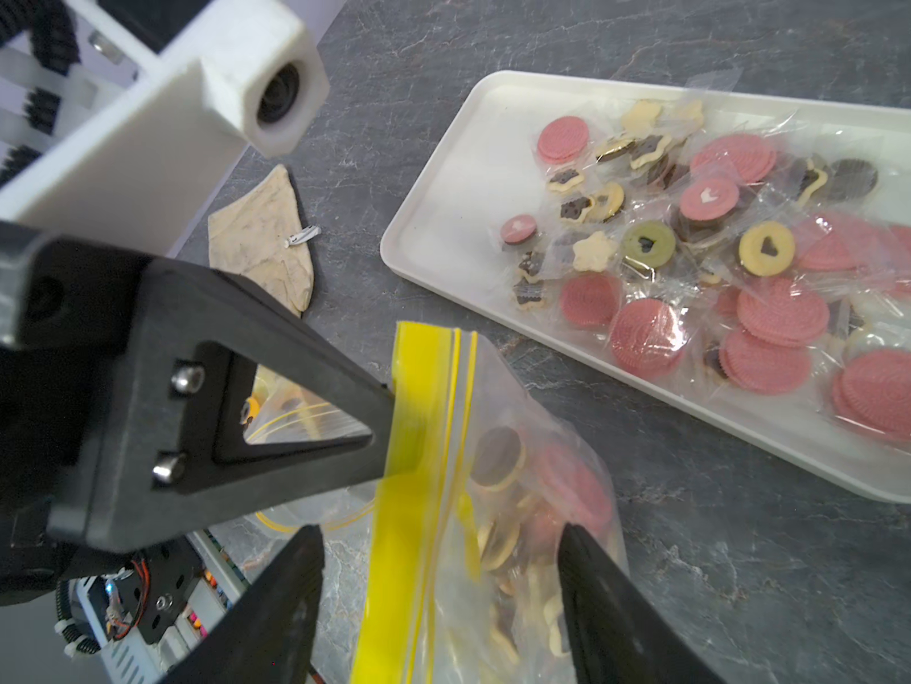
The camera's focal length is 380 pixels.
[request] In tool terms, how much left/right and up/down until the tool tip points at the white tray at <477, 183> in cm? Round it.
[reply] right 4 centimetres / up 4 centimetres
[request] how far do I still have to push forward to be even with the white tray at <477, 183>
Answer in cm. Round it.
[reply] ~33 centimetres
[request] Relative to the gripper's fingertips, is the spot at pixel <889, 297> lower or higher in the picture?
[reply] higher
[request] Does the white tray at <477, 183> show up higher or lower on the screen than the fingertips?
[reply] higher
